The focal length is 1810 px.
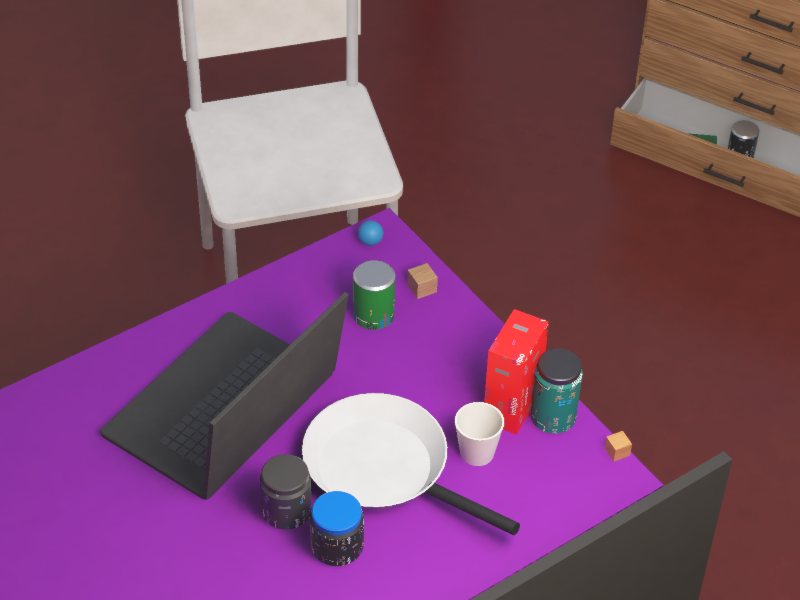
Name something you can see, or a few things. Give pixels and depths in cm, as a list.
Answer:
- cube (422, 281): 326.4 cm

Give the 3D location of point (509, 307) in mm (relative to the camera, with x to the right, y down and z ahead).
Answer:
(272, 19, 4489)

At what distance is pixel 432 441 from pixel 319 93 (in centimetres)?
150.7

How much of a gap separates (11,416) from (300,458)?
538mm

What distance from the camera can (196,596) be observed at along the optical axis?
283.9cm

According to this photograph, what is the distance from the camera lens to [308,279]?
10.887 feet

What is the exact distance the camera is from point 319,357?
9.991 feet

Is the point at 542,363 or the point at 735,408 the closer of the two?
the point at 542,363

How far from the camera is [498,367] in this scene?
297.7 centimetres

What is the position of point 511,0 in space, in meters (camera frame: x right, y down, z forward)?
(0.329, -0.885, 5.343)

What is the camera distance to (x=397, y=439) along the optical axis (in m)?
3.058

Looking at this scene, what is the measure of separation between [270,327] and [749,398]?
1514 millimetres

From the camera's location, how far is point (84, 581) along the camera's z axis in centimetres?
285.5

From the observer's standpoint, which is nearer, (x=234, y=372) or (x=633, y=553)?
(x=633, y=553)

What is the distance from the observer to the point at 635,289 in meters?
4.539

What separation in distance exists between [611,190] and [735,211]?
0.328m

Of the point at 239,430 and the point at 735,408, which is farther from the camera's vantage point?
the point at 735,408

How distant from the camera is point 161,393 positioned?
3109mm
